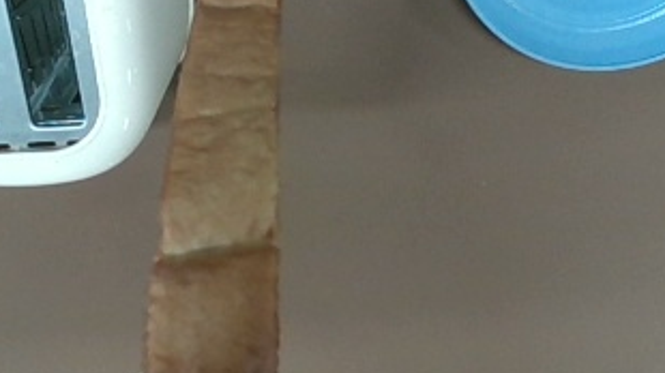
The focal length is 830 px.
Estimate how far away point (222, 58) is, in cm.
15.6
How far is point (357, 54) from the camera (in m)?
0.53
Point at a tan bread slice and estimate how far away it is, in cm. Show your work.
Location: (213, 286)
Endpoints: (161, 236), (277, 240)
Size in the image = sqrt((277 - 161)^2 + (240 - 236)^2) = 116 px
Physical size: about 1.8 cm
Distance from the camera = focal length * physical size / size in the image = 830 * 1.8 / 116 = 12.9 cm
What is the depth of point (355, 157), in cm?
56.2
